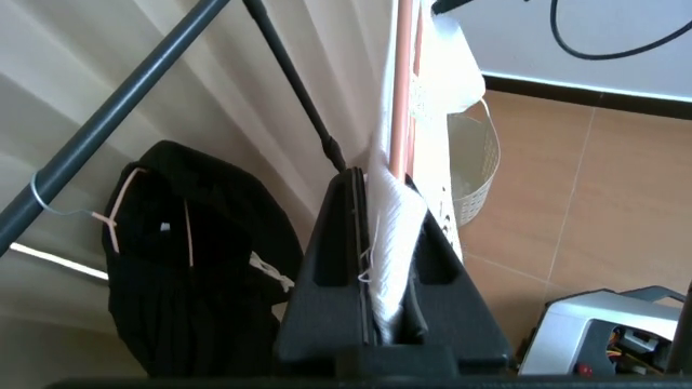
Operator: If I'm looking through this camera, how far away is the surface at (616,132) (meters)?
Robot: About 1.36 m.
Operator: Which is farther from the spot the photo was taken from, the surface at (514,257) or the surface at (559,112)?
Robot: the surface at (559,112)
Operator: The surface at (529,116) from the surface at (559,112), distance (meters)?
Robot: 0.12 m
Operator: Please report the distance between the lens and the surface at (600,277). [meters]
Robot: The surface at (600,277) sits about 1.14 m away.
